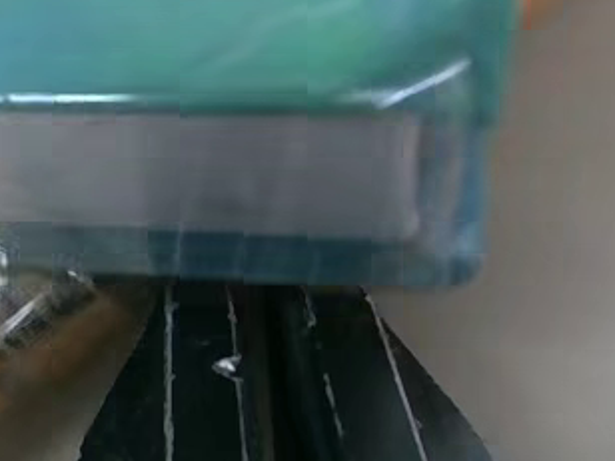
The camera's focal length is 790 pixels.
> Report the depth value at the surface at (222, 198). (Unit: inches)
2.7 inches.
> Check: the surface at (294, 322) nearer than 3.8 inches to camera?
Yes.
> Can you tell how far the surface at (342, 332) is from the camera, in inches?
2.8 inches.
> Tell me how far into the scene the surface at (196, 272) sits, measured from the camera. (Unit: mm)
74 millimeters.
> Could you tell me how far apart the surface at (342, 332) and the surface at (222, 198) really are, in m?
0.016 meters.
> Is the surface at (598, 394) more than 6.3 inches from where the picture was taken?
No.
